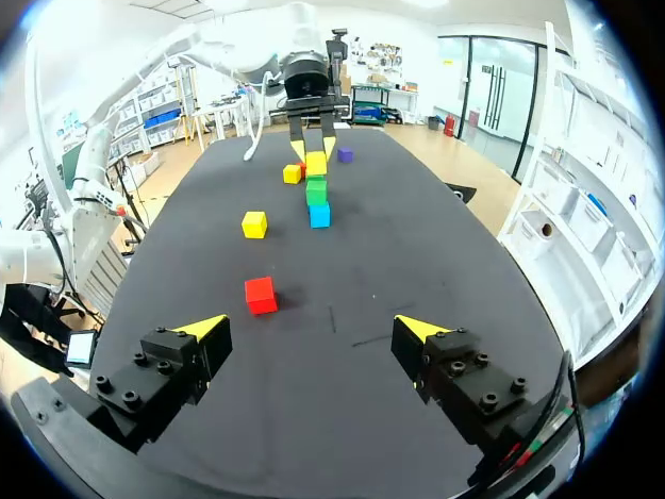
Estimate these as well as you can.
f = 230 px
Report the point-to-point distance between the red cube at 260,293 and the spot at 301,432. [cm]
15.3 centimetres
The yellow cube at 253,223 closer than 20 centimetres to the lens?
no
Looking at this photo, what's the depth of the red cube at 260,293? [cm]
23.2 centimetres
